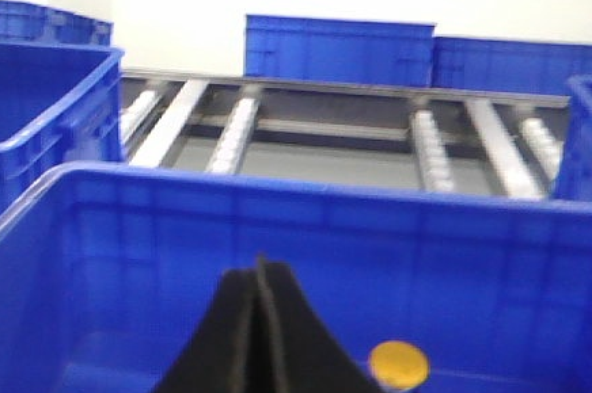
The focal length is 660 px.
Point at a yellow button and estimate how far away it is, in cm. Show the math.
Position in the image: (397, 362)
Edge pixels: (370, 366), (428, 366)
Apparent size = 428 - 370 = 58 px
True size: about 3.8 cm
Distance = focal length * true size / apparent size = 660 * 3.8 / 58 = 43.2 cm
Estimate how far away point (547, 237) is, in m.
0.474
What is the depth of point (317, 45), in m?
1.455
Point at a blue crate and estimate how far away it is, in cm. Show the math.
Position in the image: (288, 48)
Edge pixels: (246, 45), (431, 56)
Apparent size = sqrt((431 - 246)^2 + (56 - 45)^2) = 185 px
True size: about 40.0 cm
Distance = focal length * true size / apparent size = 660 * 40.0 / 185 = 142.7 cm
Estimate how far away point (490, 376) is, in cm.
52.6
